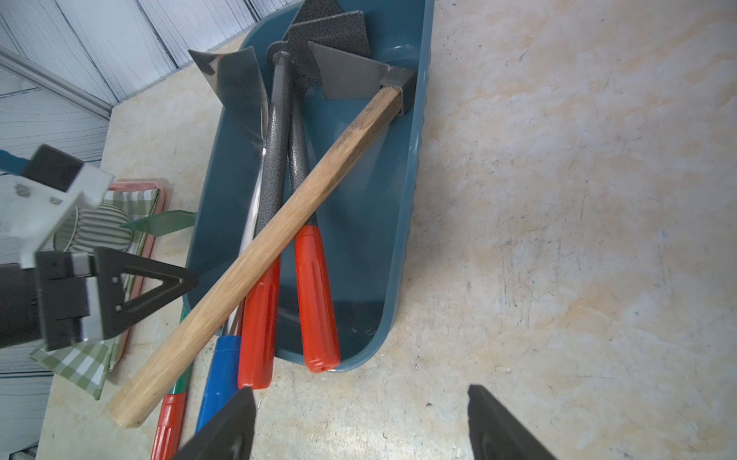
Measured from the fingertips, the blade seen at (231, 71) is 0.31m away.
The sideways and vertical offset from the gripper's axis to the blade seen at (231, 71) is 0.14m left and 0.12m up.
